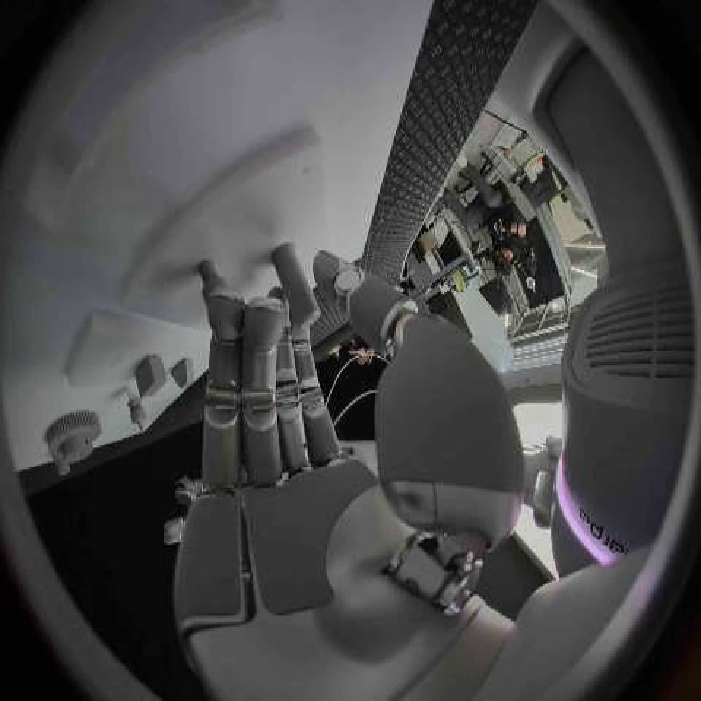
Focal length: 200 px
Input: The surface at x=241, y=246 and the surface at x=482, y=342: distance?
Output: The actual distance between the surface at x=241, y=246 and the surface at x=482, y=342 is close to 3.885m.
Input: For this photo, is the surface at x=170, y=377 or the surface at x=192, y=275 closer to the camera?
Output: From the camera's viewpoint, the closer of the surface at x=170, y=377 and the surface at x=192, y=275 is the surface at x=192, y=275.
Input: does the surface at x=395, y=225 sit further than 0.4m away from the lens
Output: no
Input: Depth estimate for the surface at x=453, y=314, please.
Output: In this image, the depth of the surface at x=453, y=314 is roughly 1.161m.
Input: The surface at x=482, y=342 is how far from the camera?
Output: Measured from the camera, the surface at x=482, y=342 is 3.048m away.
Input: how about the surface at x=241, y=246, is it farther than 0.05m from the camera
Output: yes
